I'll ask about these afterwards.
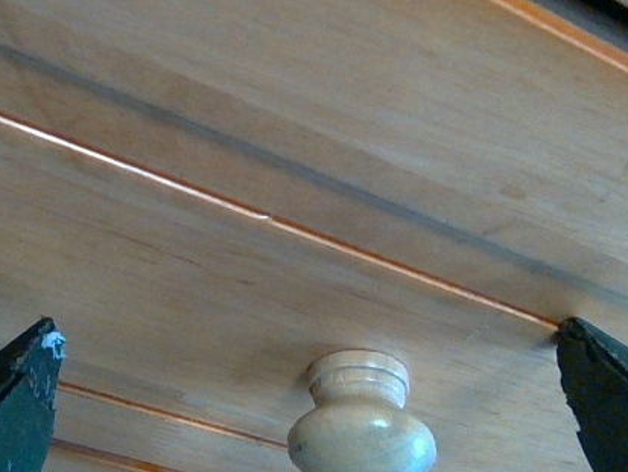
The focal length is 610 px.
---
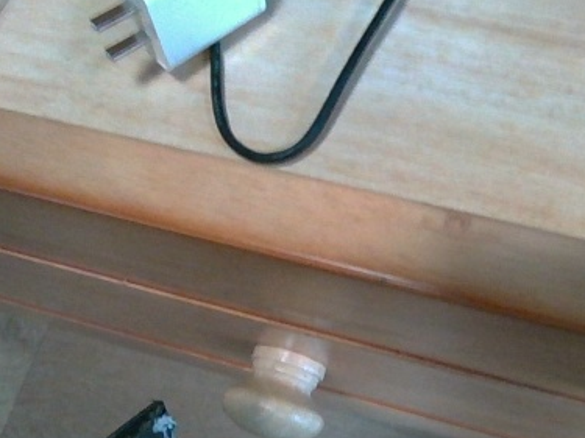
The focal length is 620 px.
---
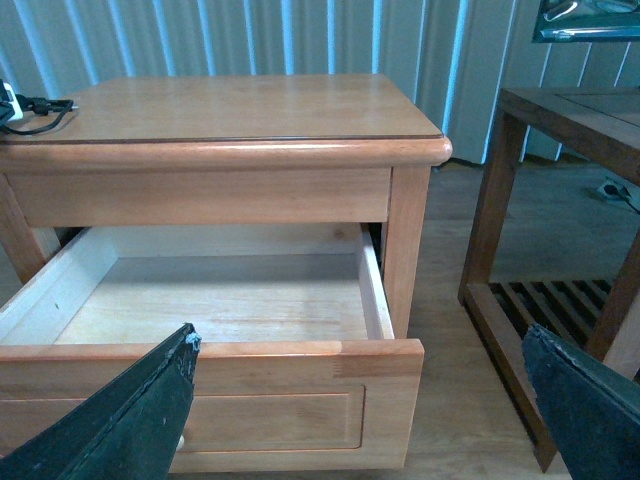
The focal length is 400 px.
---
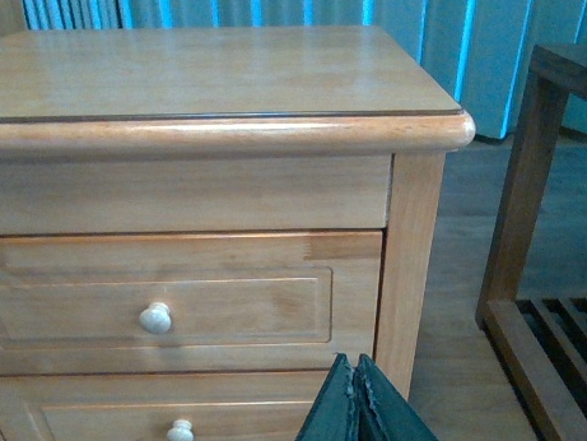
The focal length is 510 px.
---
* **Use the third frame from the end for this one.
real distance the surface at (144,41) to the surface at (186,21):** 0.022 meters
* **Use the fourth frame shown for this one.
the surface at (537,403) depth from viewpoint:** 0.670 meters
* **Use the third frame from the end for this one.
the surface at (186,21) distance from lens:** 0.224 meters
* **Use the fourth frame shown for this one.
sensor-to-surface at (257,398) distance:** 0.481 meters
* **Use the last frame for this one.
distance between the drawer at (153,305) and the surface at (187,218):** 0.087 meters
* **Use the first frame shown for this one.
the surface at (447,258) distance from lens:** 0.093 meters
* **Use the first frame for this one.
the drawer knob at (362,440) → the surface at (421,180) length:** 0.046 meters
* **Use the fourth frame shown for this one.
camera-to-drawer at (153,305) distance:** 0.418 meters
